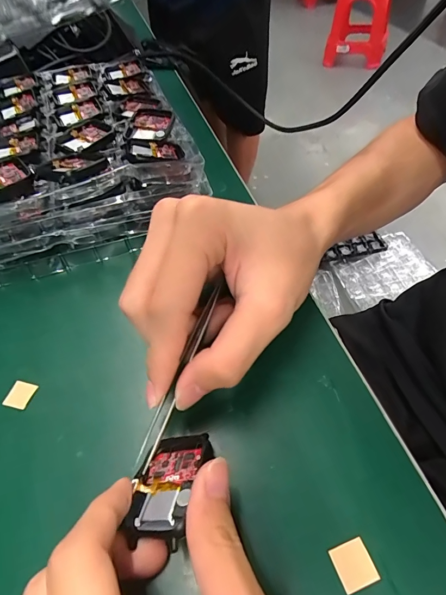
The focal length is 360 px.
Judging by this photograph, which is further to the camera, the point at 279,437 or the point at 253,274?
the point at 279,437

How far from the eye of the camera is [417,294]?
0.460 meters

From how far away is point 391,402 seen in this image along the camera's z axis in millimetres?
404

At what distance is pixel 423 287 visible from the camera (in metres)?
0.465

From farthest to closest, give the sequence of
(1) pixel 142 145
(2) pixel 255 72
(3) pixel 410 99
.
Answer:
1. (3) pixel 410 99
2. (2) pixel 255 72
3. (1) pixel 142 145

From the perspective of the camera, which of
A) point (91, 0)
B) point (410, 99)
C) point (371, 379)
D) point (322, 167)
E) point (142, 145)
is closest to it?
point (142, 145)

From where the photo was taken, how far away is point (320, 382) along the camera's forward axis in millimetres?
206

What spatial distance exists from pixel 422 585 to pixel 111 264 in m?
0.258

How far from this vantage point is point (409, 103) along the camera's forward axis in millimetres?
1813

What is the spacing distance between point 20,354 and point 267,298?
0.539 feet

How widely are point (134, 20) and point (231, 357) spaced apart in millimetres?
582

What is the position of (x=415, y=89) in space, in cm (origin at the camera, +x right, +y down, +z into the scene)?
(100.4, -108.9, 186.4)

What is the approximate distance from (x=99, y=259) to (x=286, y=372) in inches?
6.55

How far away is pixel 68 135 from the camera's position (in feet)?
0.962

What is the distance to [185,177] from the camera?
0.267 m

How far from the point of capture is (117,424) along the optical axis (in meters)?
0.197

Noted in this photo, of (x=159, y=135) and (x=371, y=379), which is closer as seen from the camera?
(x=159, y=135)

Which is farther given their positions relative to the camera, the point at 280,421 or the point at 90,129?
the point at 90,129

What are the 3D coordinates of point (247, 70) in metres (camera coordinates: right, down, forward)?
(0.061, -0.573, 0.890)

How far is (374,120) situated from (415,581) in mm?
2038

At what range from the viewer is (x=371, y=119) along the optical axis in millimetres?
1780

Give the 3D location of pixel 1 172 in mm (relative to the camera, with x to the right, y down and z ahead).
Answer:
(-162, -91, 255)

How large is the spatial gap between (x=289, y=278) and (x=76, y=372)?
5.60 inches
